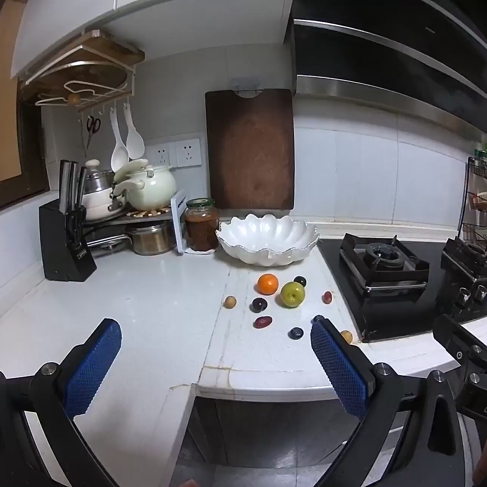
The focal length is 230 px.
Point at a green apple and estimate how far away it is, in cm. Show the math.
Pixel: (292, 293)
Edge pixels: (292, 281), (292, 307)
Size in pixels = 307 - 281 = 26 px
True size: about 4.8 cm
Distance from the camera = focal length * true size / size in pixels = 230 * 4.8 / 26 = 42.5 cm
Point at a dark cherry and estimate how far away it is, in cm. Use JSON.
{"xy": [259, 305], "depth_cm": 41.6}
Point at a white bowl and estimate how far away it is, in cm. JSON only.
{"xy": [267, 241], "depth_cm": 70.4}
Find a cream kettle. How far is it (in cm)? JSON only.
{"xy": [148, 186], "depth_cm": 62.3}
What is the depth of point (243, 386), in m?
0.280
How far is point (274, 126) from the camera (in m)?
0.604
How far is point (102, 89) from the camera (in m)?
0.485
